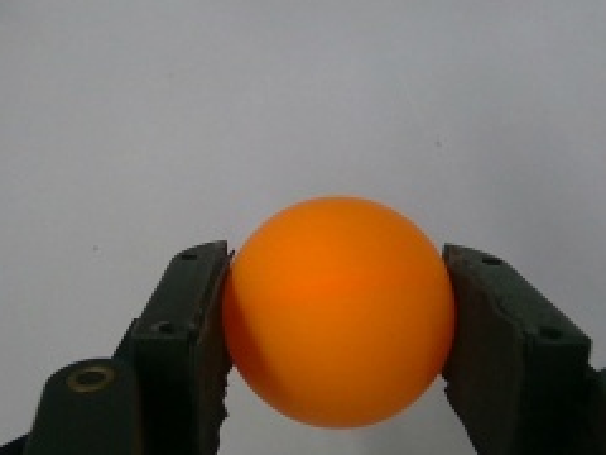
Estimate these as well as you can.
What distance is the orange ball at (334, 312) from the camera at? roughly 7.9 centimeters
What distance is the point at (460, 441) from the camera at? roughly 16.2 centimeters
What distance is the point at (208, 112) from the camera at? roughly 20.5 centimeters
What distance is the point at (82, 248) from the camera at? roughly 18.5 centimeters
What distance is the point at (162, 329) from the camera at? roughly 7.1 centimeters
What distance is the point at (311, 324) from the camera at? roughly 7.9 centimeters
